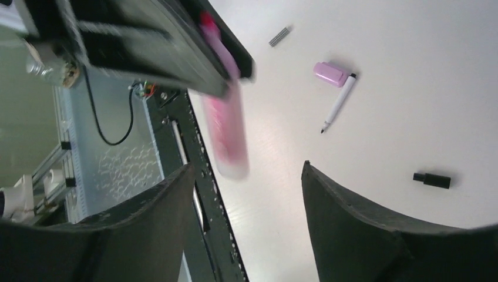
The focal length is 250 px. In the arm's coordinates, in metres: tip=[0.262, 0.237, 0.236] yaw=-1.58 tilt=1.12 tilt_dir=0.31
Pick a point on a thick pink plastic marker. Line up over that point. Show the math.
Thick pink plastic marker: at (329, 73)
Spot straight below the gripper: (340, 172)
Gap right in the picture ≈ -0.005 m
Gap up in the picture ≈ 0.134 m
Picture right, in the arm's axes = (cos(yaw), sin(yaw)) = (cos(-1.58), sin(-1.58)) = (-0.009, -1.000)
Picture up, in the arm's axes = (-sin(yaw), cos(yaw)) = (1.000, -0.009)
Move = gap right * picture right + gap up * picture up = -0.005 * (-0.009, -1.000) + 0.134 * (1.000, -0.009) = (0.134, 0.004) m
Goal = tip + move = (0.262, 0.237) + (0.134, 0.004) = (0.396, 0.241) m
Length of the move = sqrt(0.134^2 + 0.004^2) = 0.134 m
Lined up to begin with (within 0.02 m)? 0.134 >= 0.02, so no
